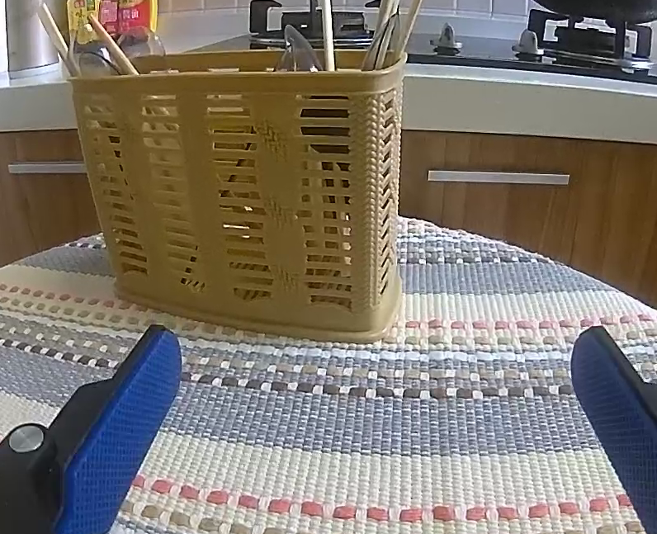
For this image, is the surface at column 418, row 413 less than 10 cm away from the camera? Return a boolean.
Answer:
False
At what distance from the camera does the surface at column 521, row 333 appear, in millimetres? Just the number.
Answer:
274
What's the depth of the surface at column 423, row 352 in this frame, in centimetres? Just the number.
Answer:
26.9
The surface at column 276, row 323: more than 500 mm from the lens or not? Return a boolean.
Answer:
False
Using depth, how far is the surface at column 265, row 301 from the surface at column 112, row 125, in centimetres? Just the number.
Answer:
12.9
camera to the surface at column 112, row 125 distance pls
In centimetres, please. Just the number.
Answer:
25.3
